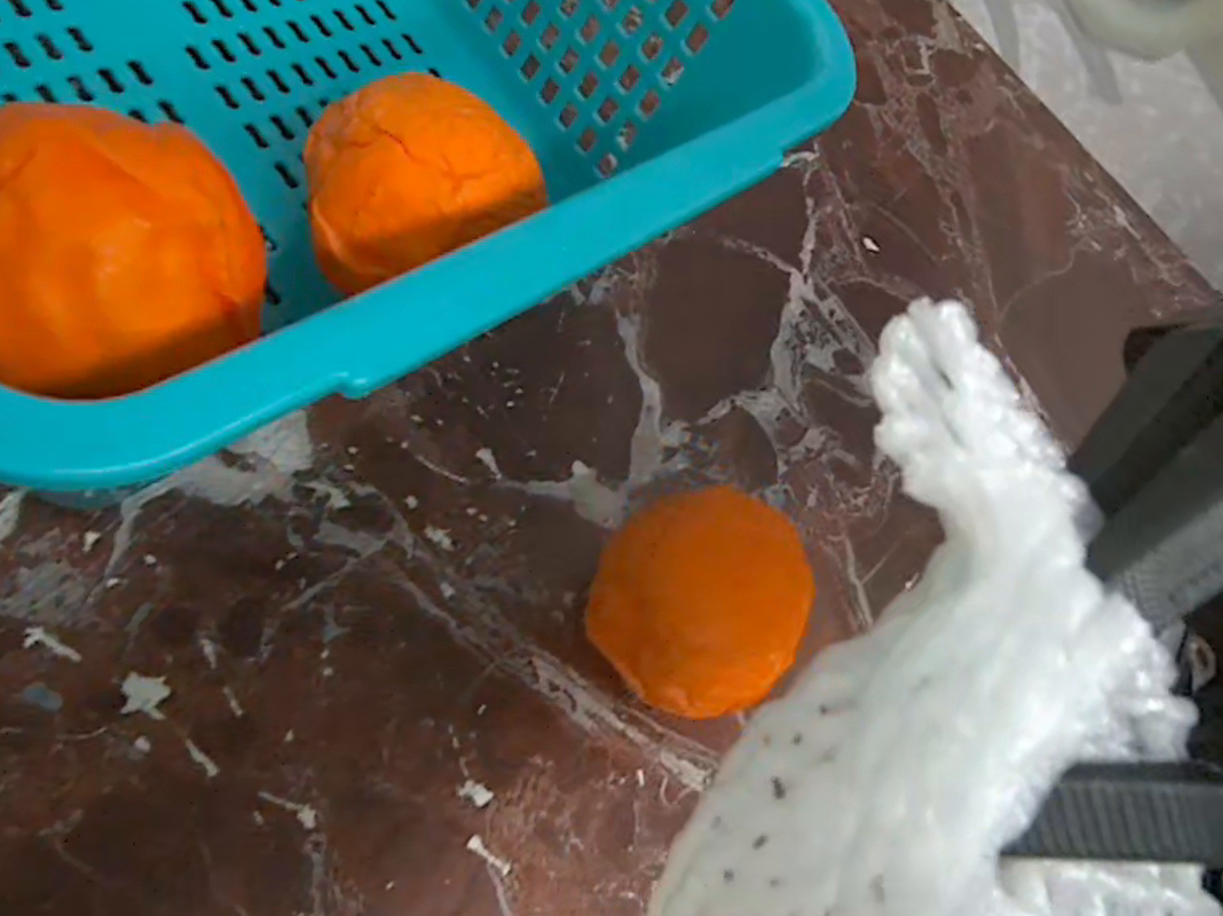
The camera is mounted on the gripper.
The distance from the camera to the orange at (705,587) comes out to 0.275 m.
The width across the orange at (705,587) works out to 0.057 m.
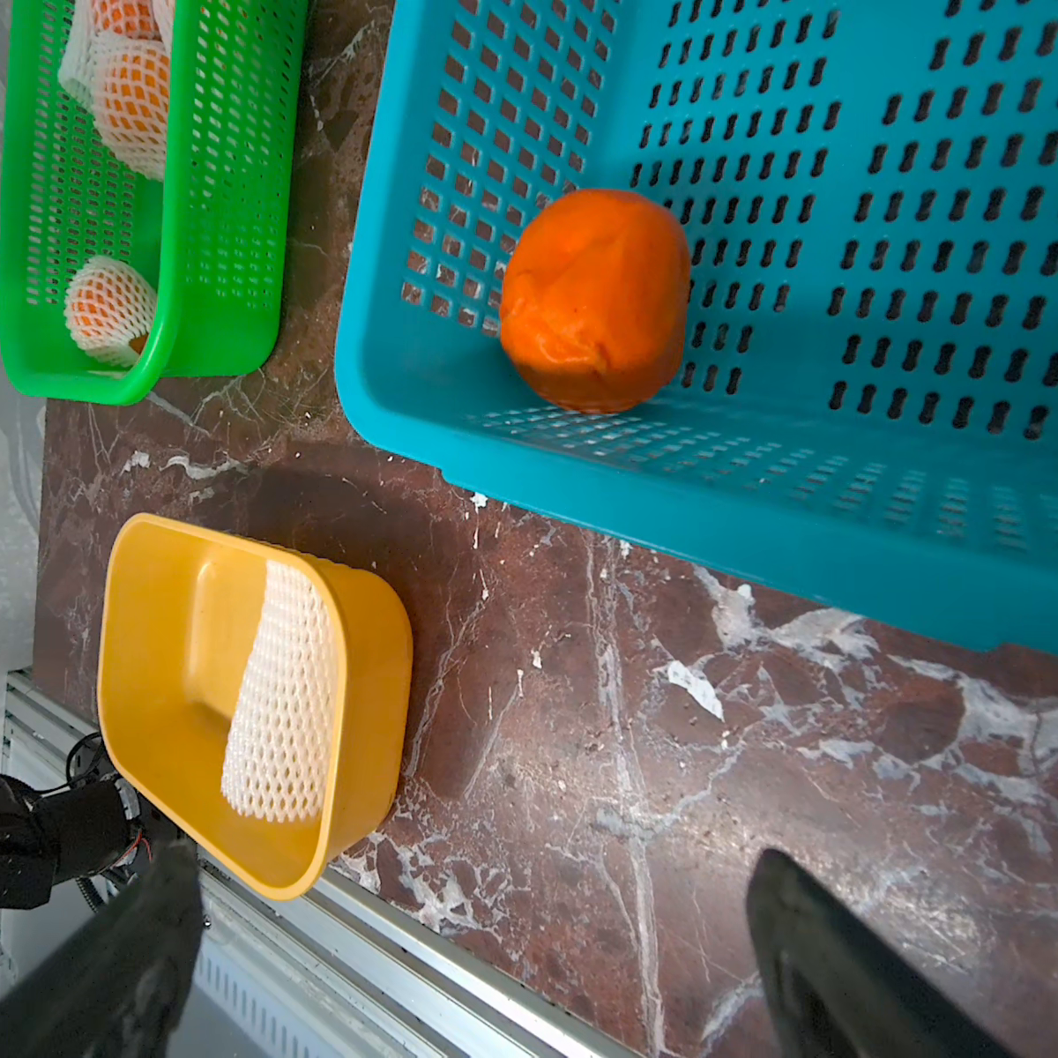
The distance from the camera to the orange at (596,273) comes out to 0.197 m.
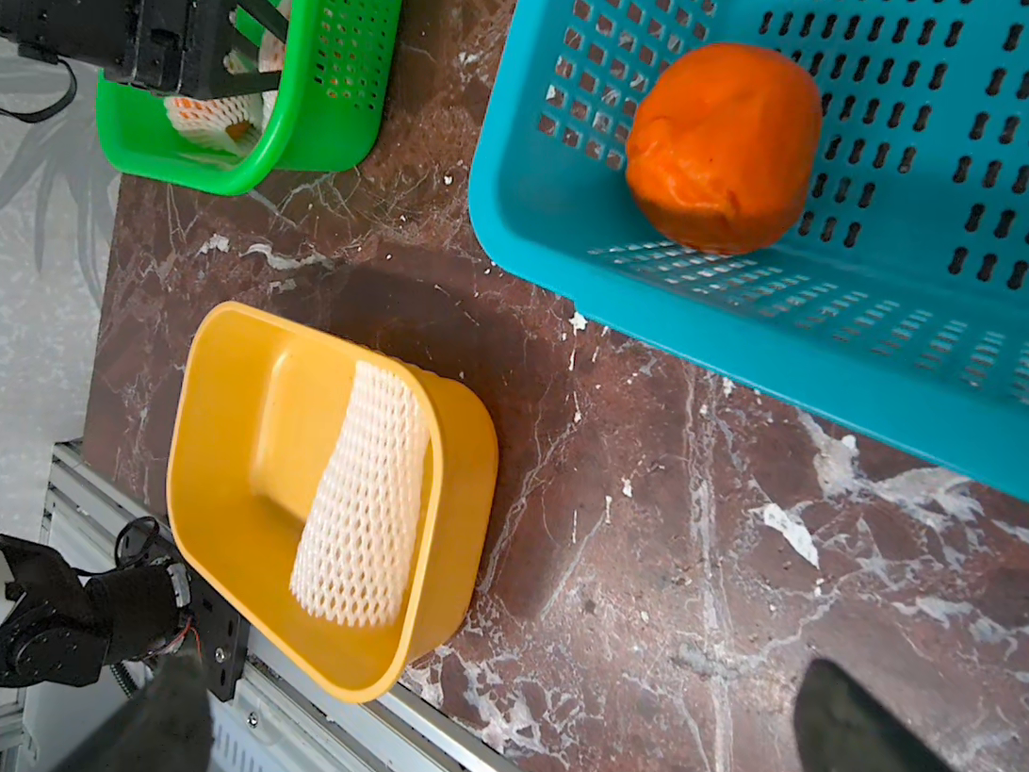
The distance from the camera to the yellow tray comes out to 0.467 m.
